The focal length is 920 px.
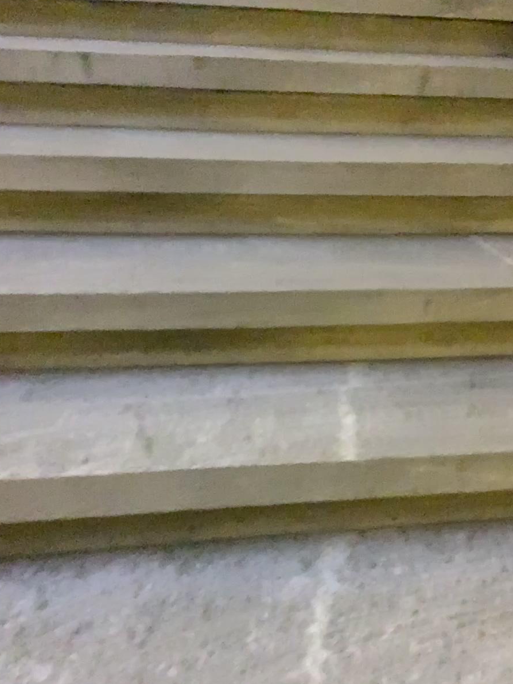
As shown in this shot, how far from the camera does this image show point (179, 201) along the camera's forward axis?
1.89 metres

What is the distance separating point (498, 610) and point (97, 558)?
56 cm

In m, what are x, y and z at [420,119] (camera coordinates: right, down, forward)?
(0.39, -0.52, 2.19)

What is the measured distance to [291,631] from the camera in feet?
3.84

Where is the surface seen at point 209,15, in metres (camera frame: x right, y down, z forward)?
(-0.12, -0.82, 2.41)

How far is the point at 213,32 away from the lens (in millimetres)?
2257

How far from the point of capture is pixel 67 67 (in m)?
2.00

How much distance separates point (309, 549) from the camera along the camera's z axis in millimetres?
1353

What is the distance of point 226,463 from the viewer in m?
1.29

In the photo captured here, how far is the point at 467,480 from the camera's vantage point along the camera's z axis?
1371mm

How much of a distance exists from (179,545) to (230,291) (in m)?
0.44

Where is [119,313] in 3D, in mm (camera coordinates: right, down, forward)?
(-223, -46, 1521)

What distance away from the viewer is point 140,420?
4.57 ft

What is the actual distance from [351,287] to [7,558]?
27.7 inches

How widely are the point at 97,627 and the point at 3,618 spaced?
12 centimetres

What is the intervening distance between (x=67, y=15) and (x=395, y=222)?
39.3 inches

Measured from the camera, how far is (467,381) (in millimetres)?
1583
